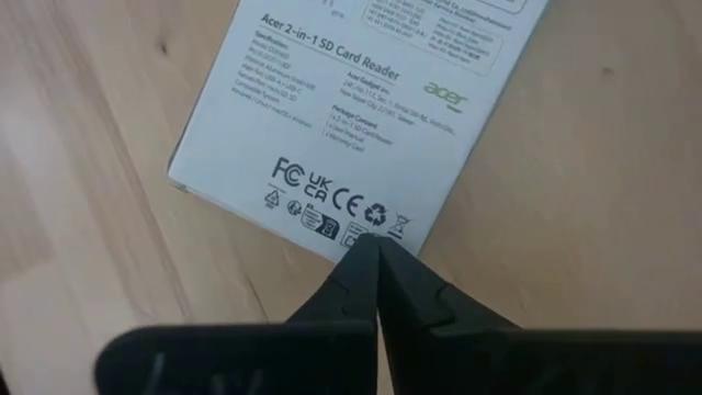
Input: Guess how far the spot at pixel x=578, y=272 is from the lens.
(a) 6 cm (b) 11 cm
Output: (b)
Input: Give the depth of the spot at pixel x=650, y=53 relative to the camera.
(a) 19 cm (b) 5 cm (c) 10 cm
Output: (c)
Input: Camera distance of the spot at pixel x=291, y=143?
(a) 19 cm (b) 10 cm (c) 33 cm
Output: (b)
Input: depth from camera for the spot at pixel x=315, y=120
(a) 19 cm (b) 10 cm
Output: (b)
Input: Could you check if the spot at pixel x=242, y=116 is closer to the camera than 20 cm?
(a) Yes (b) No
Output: (a)
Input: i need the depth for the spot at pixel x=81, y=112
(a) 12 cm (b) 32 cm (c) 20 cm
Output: (a)
